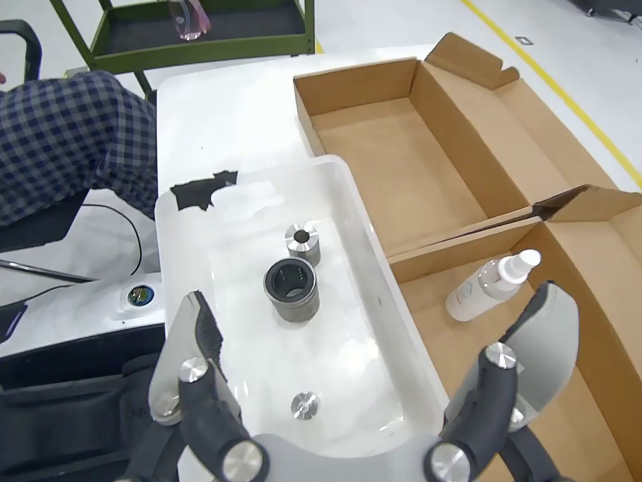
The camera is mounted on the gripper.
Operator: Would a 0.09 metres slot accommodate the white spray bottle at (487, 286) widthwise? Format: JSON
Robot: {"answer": true}
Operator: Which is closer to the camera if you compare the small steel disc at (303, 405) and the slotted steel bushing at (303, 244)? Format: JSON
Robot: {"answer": "small steel disc"}
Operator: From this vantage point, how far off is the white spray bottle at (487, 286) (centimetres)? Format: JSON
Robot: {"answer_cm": 25.1}
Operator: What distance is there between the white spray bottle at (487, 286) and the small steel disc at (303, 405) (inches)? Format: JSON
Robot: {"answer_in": 7.9}
